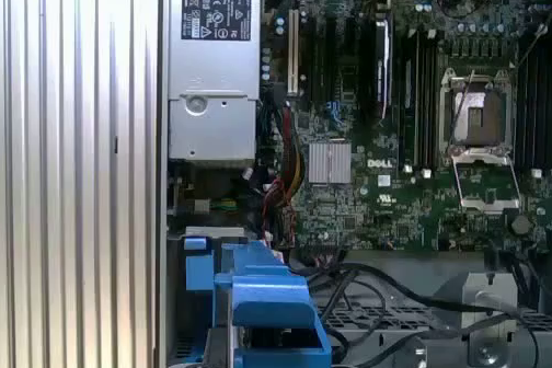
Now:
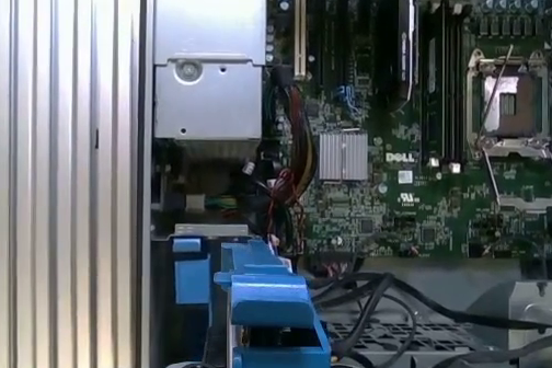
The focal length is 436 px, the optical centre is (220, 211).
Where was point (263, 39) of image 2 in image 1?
[257, 77]
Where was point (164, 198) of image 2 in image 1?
[177, 204]
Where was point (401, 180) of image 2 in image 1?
[380, 183]
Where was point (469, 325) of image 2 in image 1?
[434, 309]
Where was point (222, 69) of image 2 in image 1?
[224, 103]
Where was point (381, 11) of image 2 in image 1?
[364, 35]
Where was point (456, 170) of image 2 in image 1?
[427, 175]
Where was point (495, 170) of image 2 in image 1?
[462, 174]
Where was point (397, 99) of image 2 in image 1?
[373, 116]
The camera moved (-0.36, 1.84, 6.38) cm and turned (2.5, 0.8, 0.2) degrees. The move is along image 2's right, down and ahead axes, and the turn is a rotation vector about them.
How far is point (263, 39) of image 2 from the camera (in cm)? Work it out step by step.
Same point in image 1: (257, 77)
Lens distortion: small
Without the rotation = (257, 77) rotated by (-2.5, -0.8, -0.2) degrees = (250, 98)
Disparity in y = 98 - 39 = 59 px
Pixels from centre = 98 - 211 = -113 px
Depth = (focal length × move down - pixels from centre × move ahead) / disparity = (436 × 1.84 - (-113) × 6.38) / 59 = (802.24 - (-720.94)) / 59 = 1523.18 / 59 = 25.8 cm
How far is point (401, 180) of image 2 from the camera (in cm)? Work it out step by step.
Same point in image 1: (380, 183)
Lens distortion: small
Without the rotation = (380, 183) rotated by (-2.5, -0.8, -0.2) degrees = (373, 202)
Disparity in x = 373 - 401 = -28 px
Pixels from centre = 373 - 220 = 153 px
Depth = (focal length × move right - pixels from centre × move ahead) / disparity = (436 × (-0.36) - 153 × 6.38) / (-28) = (-156.96 - 976.14) / (-28) = -1133.1 / (-28) = 40.5 cm
